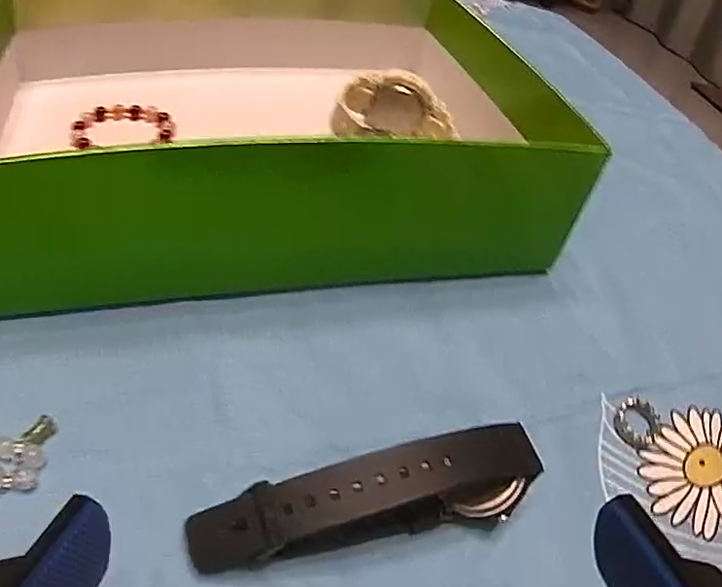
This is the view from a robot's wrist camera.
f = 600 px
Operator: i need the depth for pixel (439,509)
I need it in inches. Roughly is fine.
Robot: 7 inches
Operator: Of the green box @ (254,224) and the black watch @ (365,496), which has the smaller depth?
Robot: The black watch
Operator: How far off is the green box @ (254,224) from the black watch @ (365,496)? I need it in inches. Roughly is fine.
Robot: 4 inches
